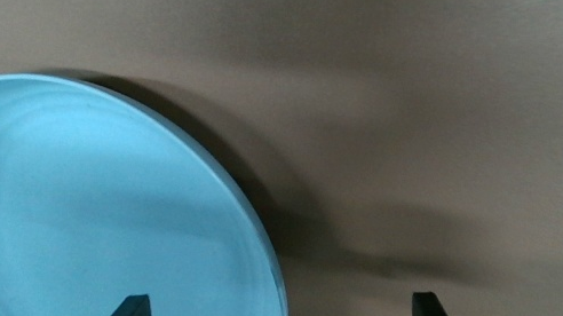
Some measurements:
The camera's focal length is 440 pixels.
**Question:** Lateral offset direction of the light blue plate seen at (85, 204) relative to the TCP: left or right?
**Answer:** left

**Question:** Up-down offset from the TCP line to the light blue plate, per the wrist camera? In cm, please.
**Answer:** 2.0 cm up

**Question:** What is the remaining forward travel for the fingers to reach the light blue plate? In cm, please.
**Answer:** about 5.9 cm

